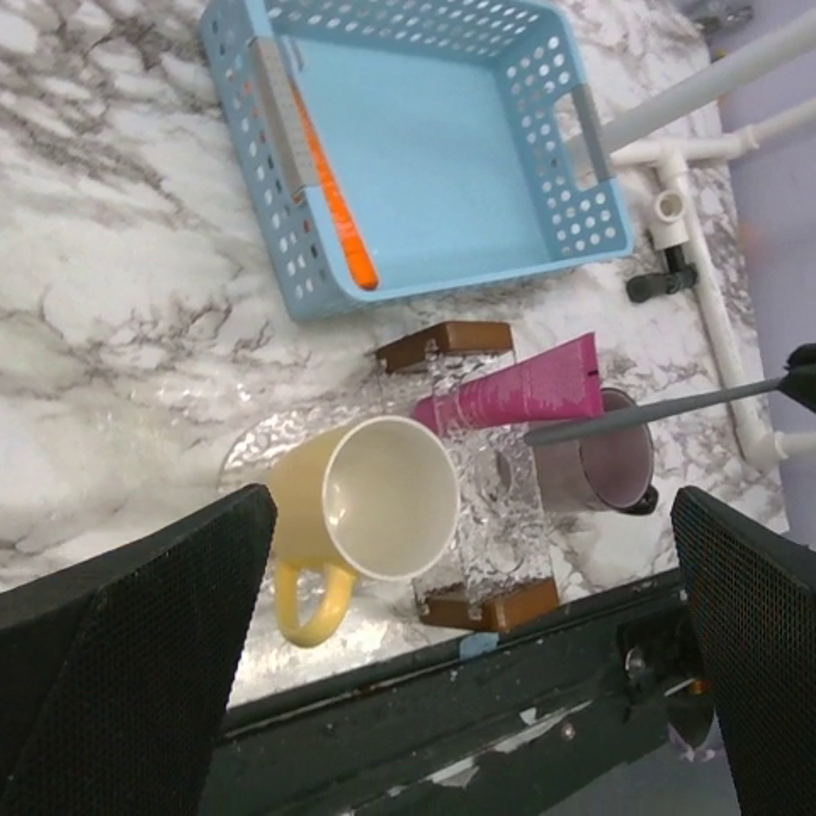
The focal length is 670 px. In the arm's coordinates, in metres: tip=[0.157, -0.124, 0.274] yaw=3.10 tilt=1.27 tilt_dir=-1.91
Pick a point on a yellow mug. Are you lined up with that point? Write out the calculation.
Yellow mug: pixel (366, 493)
Where the gripper would land if it went straight down: (129, 556)
Offset right in the image ≈ 0.114 m
Offset up in the image ≈ 0.041 m
Image right, in the arm's axes = (cos(yaw), sin(yaw)) = (cos(3.10), sin(3.10)) = (-0.999, 0.042)
Image up, in the arm's axes = (-sin(yaw), cos(yaw)) = (-0.042, -0.999)
Move = offset right × image right + offset up × image up = 0.114 × (-0.999, 0.042) + 0.041 × (-0.042, -0.999) = (-0.116, -0.036) m
Target = tip + move = (0.157, -0.124) + (-0.116, -0.036) = (0.041, -0.160) m
Length of the move = √((-0.116)² + (-0.036)²) = 0.121 m
Lined up (within 0.02 m)? 0.121 ≥ 0.02, so no
